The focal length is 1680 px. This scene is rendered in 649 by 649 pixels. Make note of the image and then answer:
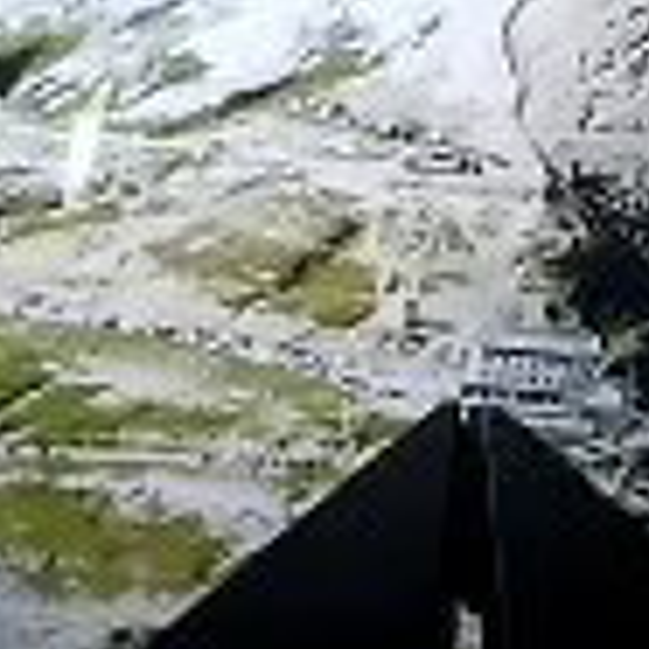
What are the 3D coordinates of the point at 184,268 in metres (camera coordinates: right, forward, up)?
(-0.034, 0.412, 0.014)

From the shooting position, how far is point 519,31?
0.41 m

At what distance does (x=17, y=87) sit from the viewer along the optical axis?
1.280ft

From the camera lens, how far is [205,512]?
436 millimetres

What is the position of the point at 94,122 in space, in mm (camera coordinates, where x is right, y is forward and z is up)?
(-54, 396, 48)

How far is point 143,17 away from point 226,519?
131 millimetres

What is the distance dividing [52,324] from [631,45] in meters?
0.16

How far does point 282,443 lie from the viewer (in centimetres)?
43.3

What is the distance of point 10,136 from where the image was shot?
394mm

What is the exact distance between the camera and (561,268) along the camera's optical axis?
0.43 metres

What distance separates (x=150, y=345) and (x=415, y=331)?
0.07m

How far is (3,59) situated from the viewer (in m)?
0.39

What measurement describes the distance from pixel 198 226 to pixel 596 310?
106 mm

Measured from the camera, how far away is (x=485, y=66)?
40.7cm

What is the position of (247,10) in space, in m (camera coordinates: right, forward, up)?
(-0.018, 0.393, 0.074)

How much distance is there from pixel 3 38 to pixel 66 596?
0.472 feet

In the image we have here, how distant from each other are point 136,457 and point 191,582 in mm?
38

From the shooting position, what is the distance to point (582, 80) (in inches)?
16.24
